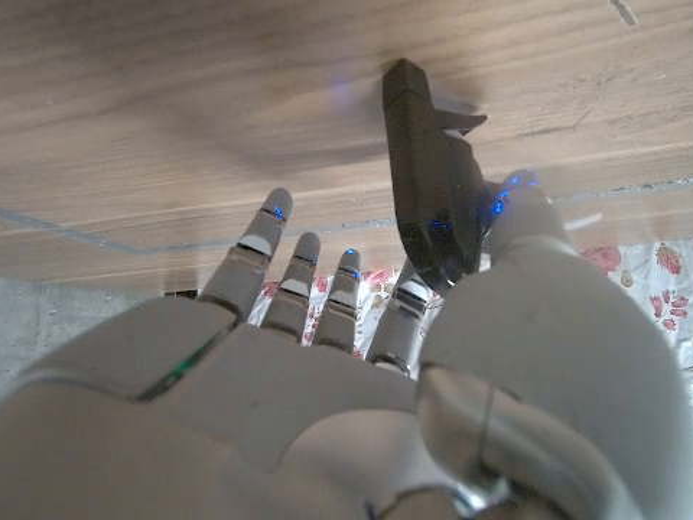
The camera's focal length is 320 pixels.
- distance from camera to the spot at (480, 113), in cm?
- Roughly 16.3 cm
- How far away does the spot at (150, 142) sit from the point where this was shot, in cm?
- Roughly 17.7 cm
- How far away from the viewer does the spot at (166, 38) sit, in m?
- Roughly 0.119 m
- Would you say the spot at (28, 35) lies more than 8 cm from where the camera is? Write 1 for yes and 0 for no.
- 1
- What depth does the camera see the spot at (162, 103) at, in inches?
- Roughly 5.9 in
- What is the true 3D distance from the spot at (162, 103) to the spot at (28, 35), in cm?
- Roughly 4.1 cm
